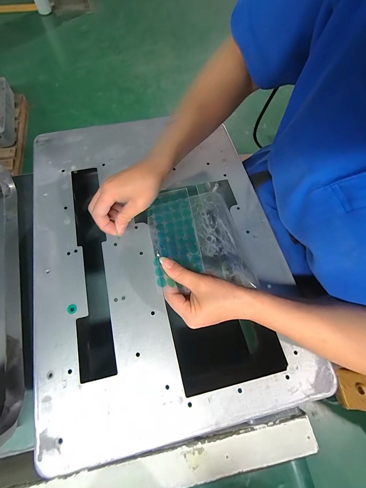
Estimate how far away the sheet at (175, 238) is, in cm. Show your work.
Endpoints: (164, 192), (182, 287)
Physical span ~ 12.8 cm
Span in pixels = sqrt((182 - 164)**2 + (287 - 192)**2) = 97 px
Focal length ~ 220 px
Distance from the camera = focal length * physical span / span in pixels = 220 * 12.8 / 97 = 29.0 cm
